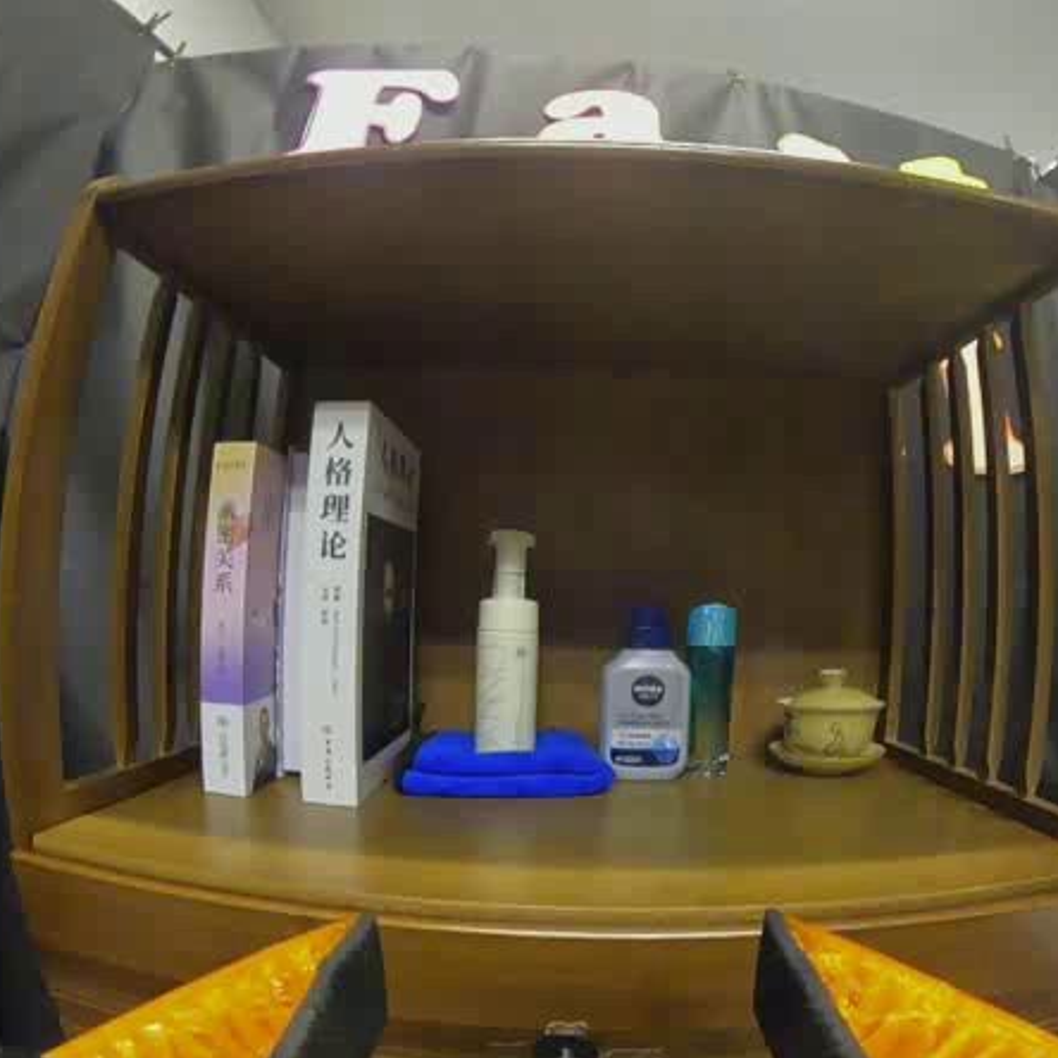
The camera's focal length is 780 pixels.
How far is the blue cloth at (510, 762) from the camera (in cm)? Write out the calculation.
Physical span ≈ 12.2 cm
Opposite edges: (413, 762), (604, 762)
Apparent span = 604 - 413 = 191 px
Depth = focal length · physical span / apparent span = 780 · 12.2 / 191 = 49.8 cm
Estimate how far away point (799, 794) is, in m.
0.500
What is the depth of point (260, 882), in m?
0.302
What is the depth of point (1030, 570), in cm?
41.5
